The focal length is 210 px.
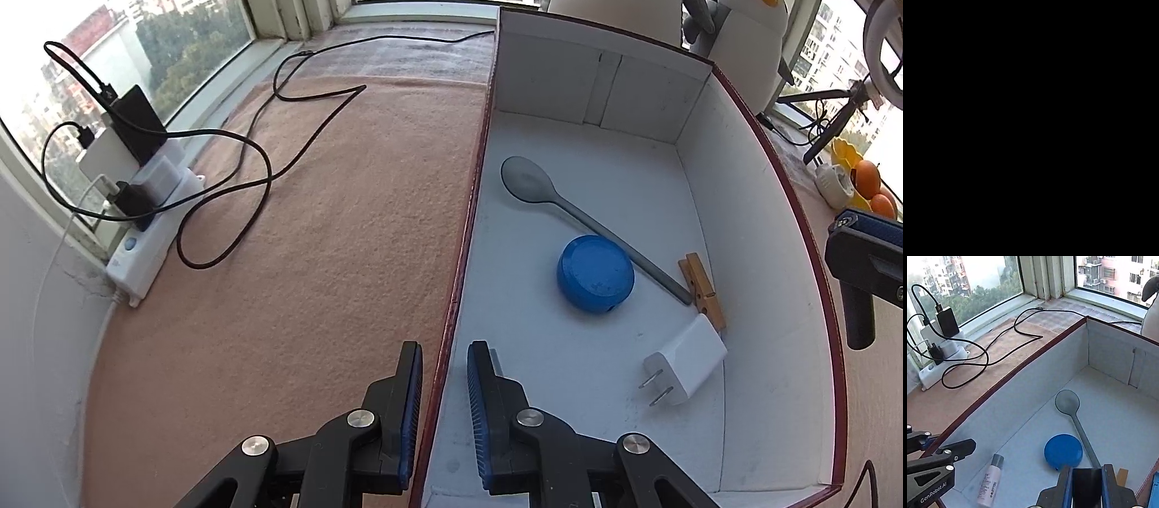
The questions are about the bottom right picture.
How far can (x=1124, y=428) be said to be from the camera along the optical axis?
0.27 metres

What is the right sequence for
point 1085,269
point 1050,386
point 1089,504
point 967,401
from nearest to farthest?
point 1089,504
point 1050,386
point 967,401
point 1085,269

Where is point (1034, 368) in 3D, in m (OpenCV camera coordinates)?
(0.001, -0.018, 0.276)

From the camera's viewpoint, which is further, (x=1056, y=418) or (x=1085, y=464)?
(x=1056, y=418)

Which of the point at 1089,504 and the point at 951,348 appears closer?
the point at 1089,504

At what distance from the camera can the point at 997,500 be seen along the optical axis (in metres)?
0.24

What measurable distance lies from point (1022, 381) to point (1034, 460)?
0.11 m

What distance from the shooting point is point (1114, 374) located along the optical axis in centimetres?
33.7

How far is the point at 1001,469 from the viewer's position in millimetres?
272

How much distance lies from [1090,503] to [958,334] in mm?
469

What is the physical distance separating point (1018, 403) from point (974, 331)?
1.133 ft

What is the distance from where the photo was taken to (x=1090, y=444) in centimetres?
26.8

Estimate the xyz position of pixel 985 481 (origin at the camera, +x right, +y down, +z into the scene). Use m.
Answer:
(-0.066, 0.122, 0.244)

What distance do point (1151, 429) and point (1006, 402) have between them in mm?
206

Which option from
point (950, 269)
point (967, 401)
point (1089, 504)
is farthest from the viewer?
point (950, 269)

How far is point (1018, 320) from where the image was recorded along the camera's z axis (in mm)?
560

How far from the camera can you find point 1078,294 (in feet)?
1.93

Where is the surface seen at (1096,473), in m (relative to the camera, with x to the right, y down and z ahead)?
(0.033, 0.049, 0.102)

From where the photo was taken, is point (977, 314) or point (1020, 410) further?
point (977, 314)

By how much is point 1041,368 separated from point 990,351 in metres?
0.23

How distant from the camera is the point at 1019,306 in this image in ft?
1.99

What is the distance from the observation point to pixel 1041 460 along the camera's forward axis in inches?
10.55

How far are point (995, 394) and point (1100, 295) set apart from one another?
0.47 metres
